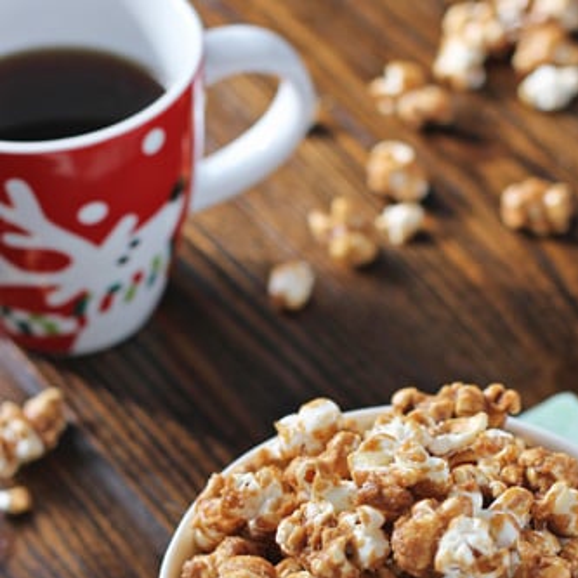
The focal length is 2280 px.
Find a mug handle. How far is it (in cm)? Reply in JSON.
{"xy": [268, 127], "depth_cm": 82.7}
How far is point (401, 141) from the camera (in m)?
0.898
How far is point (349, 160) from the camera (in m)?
0.895
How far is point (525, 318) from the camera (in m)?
0.838
